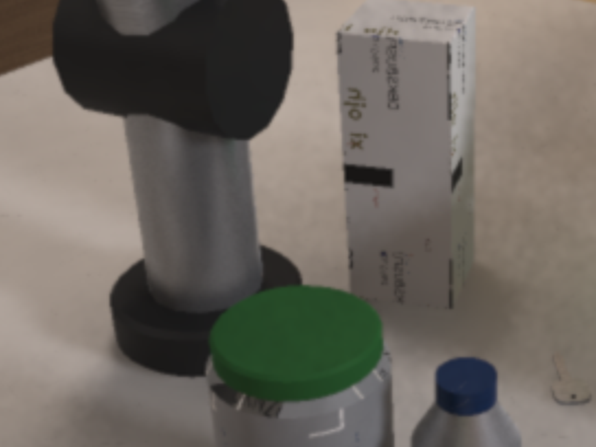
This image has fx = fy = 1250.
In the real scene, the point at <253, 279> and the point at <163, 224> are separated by 7.3 centimetres, point to point.
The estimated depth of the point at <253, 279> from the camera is 83.2 centimetres.
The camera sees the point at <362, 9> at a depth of 82.9 centimetres.
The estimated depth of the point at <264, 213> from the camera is 100.7 centimetres.
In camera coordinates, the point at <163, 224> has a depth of 79.6 centimetres.
